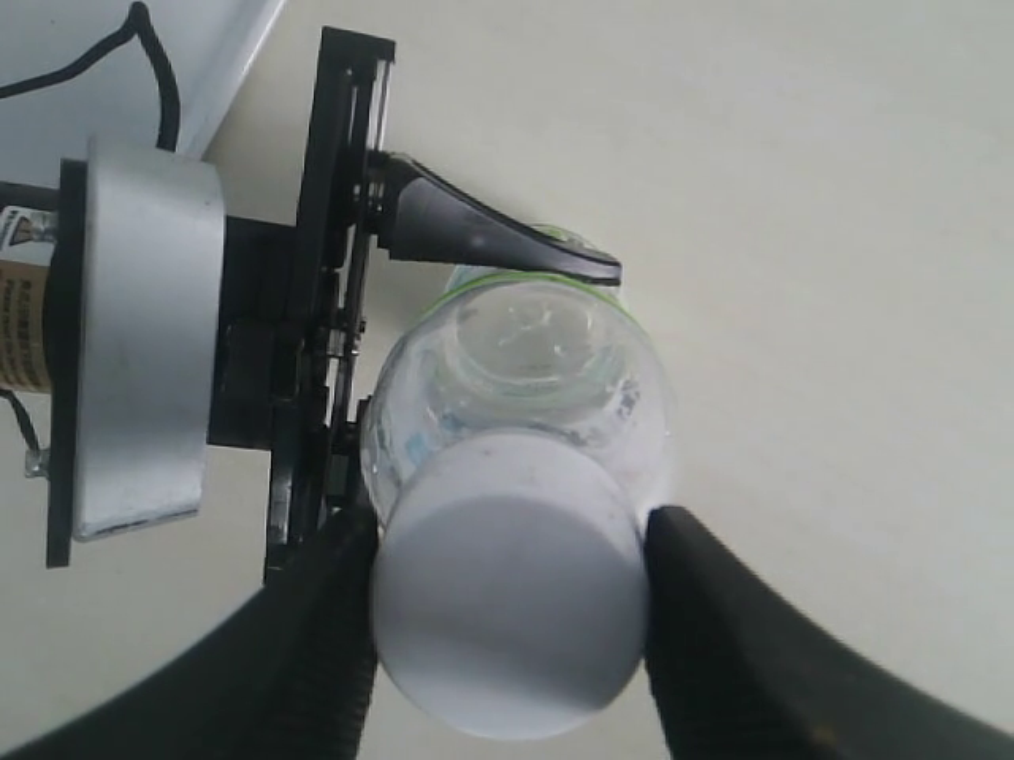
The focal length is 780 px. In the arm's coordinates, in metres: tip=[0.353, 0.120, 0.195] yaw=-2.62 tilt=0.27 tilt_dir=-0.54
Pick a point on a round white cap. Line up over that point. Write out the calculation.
Round white cap: at (512, 596)
Spot straight below the gripper: (515, 567)
Error right in the image ≈ 0.001 m
Error up in the image ≈ 0.003 m
Image right, in the arm's axes = (cos(yaw), sin(yaw)) = (cos(-2.62), sin(-2.62)) = (-0.867, -0.498)
Image up, in the arm's axes = (-sin(yaw), cos(yaw)) = (0.498, -0.867)
Move = error right × image right + error up × image up = 0.001 × (-0.867, -0.498) + 0.003 × (0.498, -0.867) = (0.001, -0.003) m
New position = tip + move = (0.353, 0.120) + (0.001, -0.003) = (0.354, 0.117) m
Distance to move = √(0.001² + (-0.003)²) = 0.003 m
Already lined up (within 0.02 m)? 0.003 < 0.02, so yes
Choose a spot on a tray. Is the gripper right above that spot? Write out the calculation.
Tray: at (65, 40)
Spot straight below the gripper: (515, 567)
Error right in the image ≈ -0.227 m
Error up in the image ≈ 0.137 m
Image right, in the arm's axes = (cos(yaw), sin(yaw)) = (cos(-2.62), sin(-2.62)) = (-0.867, -0.498)
Image up, in the arm's axes = (-sin(yaw), cos(yaw)) = (0.498, -0.867)
Move = error right × image right + error up × image up = -0.227 × (-0.867, -0.498) + 0.137 × (0.498, -0.867) = (0.265, -0.006) m
New position = tip + move = (0.353, 0.120) + (0.265, -0.006) = (0.618, 0.114) m
Distance to move = √(0.265² + (-0.006)²) = 0.265 m
Lined up (within 0.02 m)? 0.265 ≥ 0.02, so no
